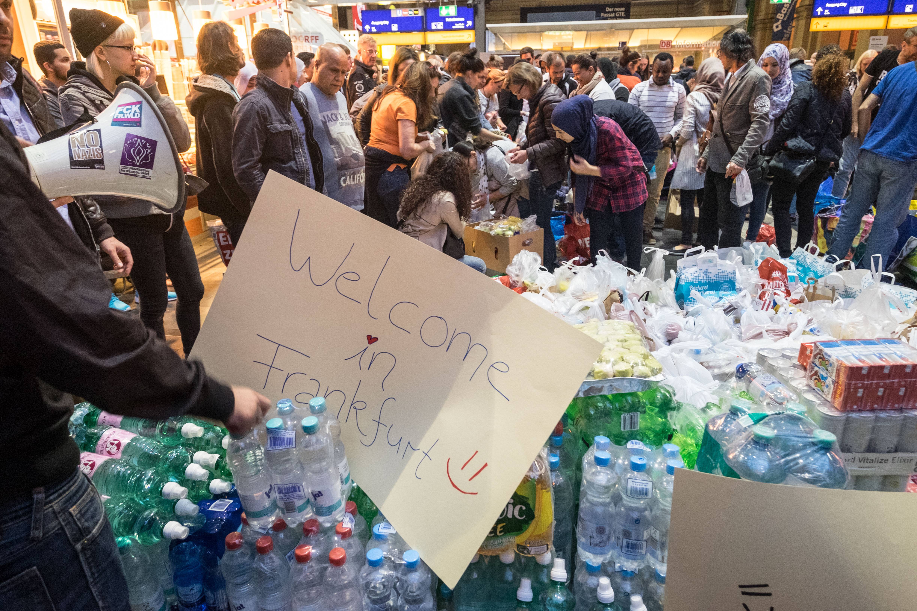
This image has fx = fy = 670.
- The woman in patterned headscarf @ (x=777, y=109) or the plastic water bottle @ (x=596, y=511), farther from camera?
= woman in patterned headscarf
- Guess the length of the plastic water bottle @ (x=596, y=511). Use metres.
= 0.333
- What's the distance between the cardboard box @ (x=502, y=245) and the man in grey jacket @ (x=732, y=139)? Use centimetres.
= 171.4
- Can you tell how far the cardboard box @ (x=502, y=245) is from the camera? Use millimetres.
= 4846
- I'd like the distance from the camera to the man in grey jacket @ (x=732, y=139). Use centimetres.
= 452.6
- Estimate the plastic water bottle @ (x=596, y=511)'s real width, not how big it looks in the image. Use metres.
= 0.102
